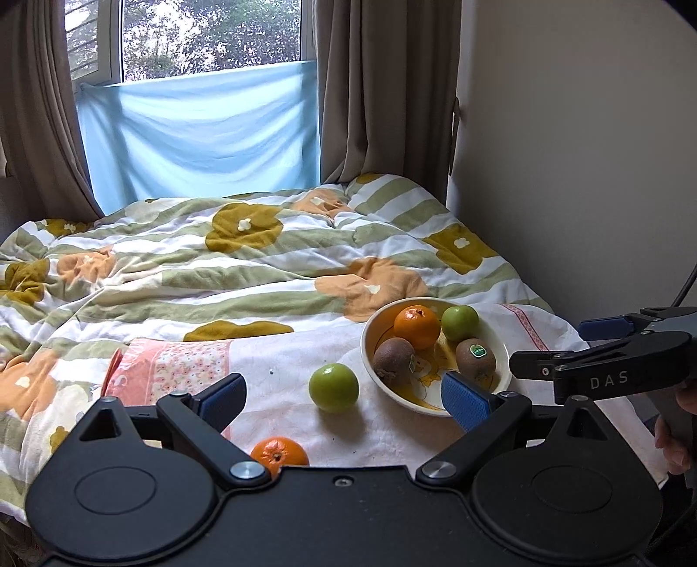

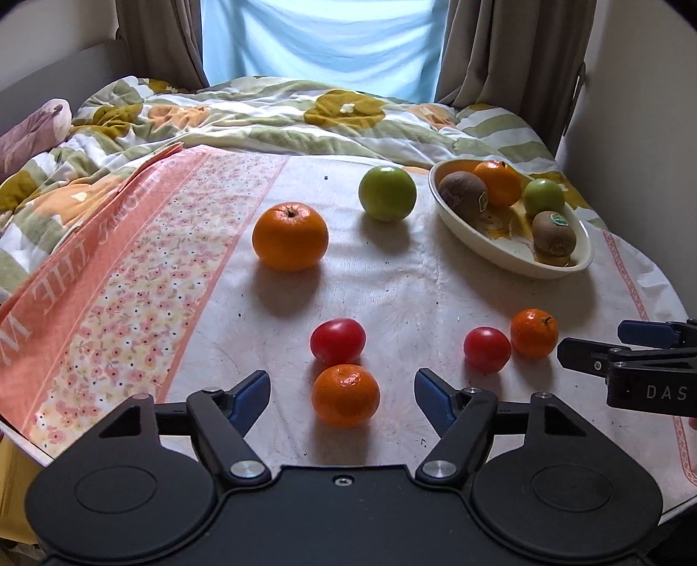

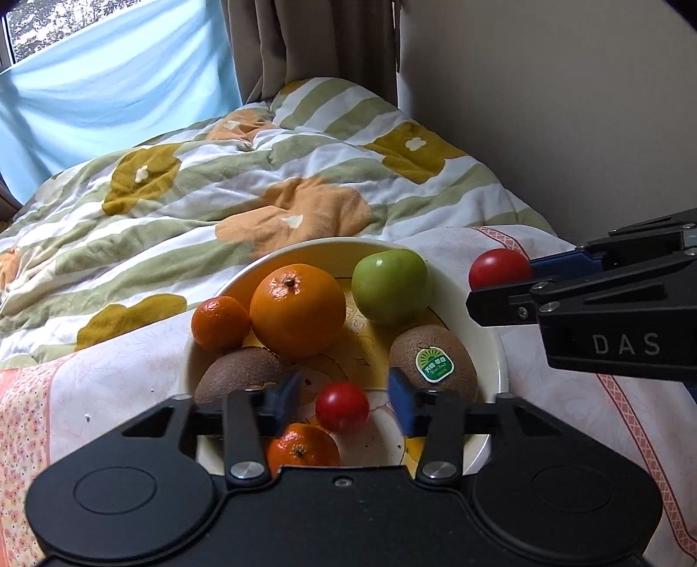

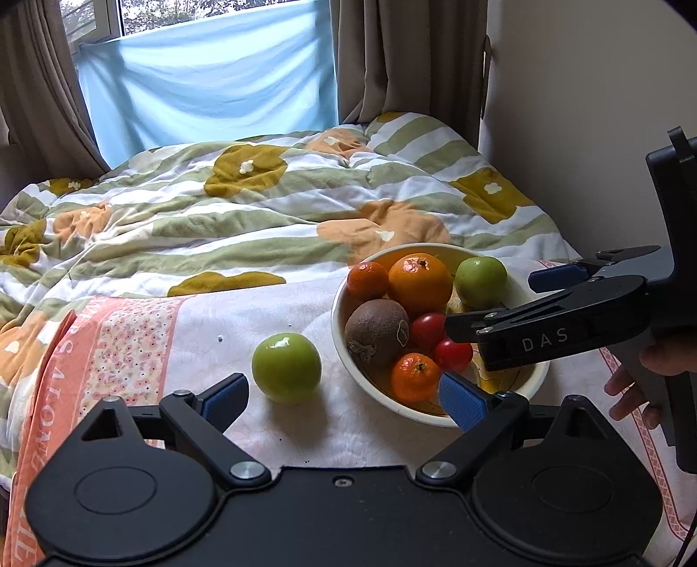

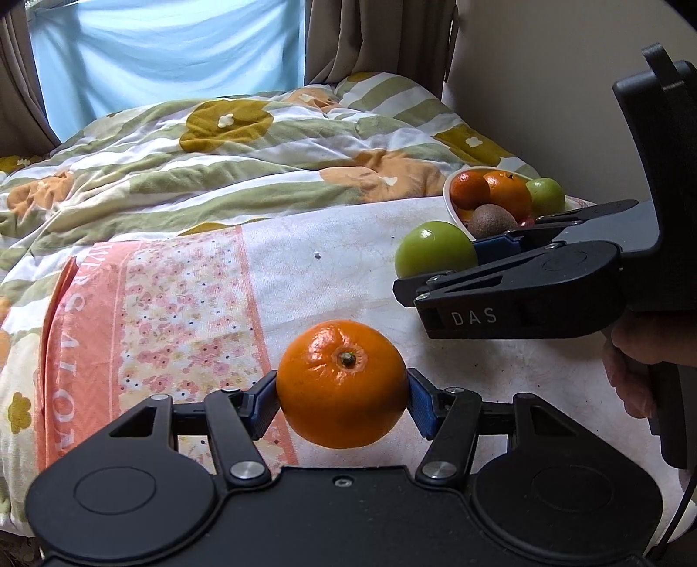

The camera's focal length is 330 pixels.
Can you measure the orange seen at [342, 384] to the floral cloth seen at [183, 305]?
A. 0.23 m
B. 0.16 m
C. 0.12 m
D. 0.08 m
B. 0.16 m
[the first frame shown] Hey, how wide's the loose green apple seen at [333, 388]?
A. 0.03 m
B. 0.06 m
B. 0.06 m
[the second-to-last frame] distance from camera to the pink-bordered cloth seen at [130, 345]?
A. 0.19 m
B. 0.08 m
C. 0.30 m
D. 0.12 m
C. 0.30 m
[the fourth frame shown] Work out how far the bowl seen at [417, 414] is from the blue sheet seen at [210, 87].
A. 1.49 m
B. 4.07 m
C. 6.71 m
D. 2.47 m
A. 1.49 m
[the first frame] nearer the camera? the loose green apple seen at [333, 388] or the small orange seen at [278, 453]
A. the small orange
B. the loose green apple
A. the small orange
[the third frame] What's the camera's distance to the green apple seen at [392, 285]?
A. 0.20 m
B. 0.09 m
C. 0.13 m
A. 0.20 m
